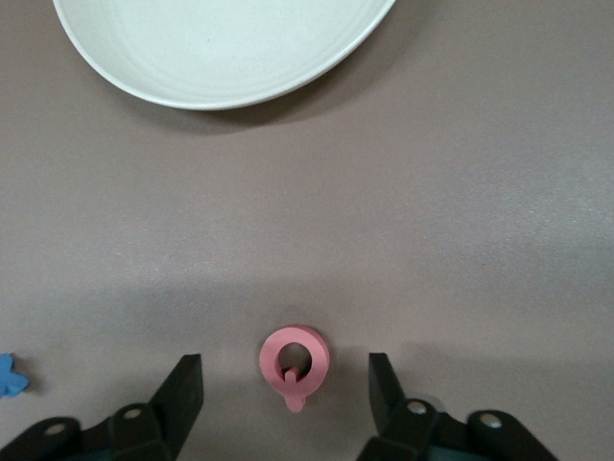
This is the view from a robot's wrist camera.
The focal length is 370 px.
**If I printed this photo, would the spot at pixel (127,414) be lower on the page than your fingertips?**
yes

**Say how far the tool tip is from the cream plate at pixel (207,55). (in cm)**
approximately 16.6 cm

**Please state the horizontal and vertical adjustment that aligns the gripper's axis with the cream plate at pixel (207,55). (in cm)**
left 4.4 cm and up 15.1 cm

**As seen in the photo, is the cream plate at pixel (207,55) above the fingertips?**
yes

